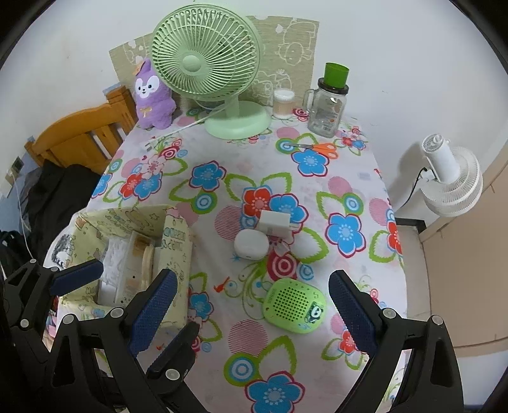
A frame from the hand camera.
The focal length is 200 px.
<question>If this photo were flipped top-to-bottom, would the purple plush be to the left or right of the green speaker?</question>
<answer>left</answer>
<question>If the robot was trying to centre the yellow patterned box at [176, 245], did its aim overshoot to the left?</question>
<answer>no</answer>
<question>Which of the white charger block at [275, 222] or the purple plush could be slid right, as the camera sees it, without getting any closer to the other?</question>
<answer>the white charger block</answer>
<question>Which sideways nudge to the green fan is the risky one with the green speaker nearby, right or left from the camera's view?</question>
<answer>right</answer>
